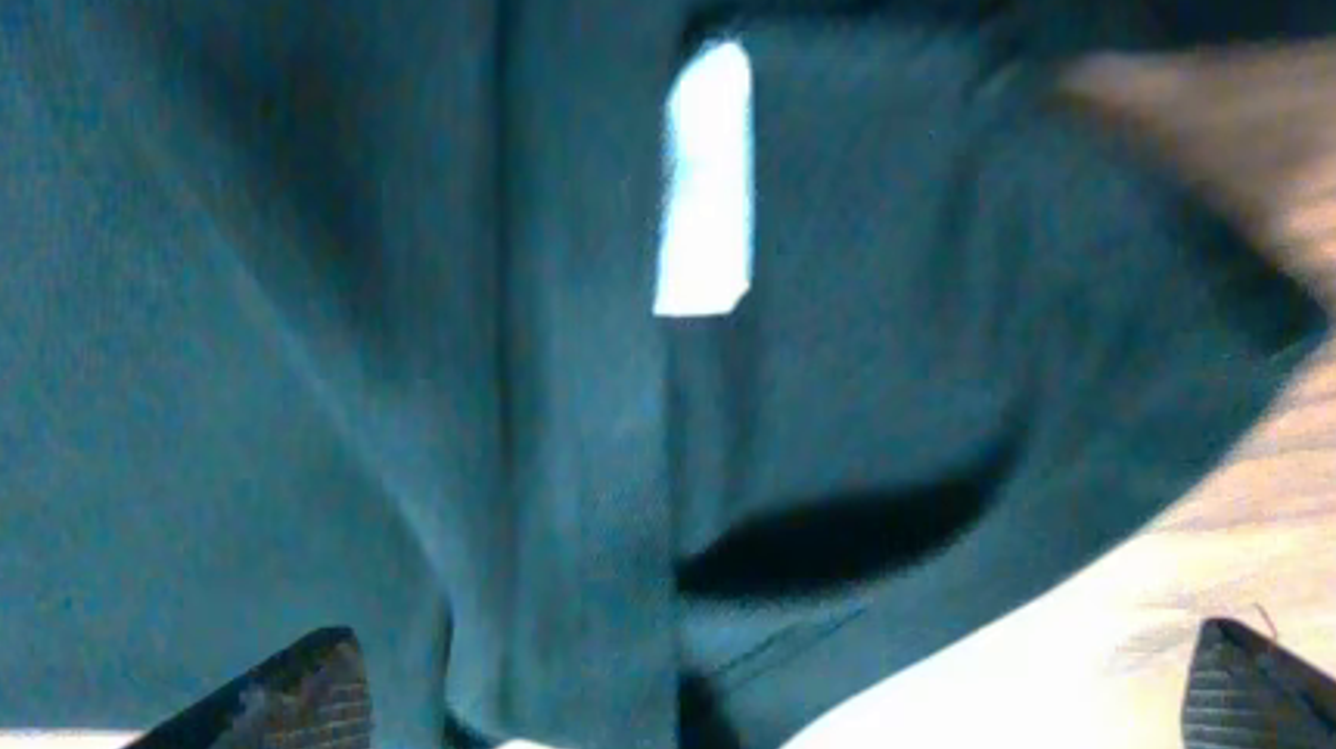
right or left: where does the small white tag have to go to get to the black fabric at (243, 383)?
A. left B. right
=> A.
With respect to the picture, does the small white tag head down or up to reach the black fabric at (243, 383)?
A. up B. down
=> B.
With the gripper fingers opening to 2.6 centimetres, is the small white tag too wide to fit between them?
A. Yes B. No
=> B.
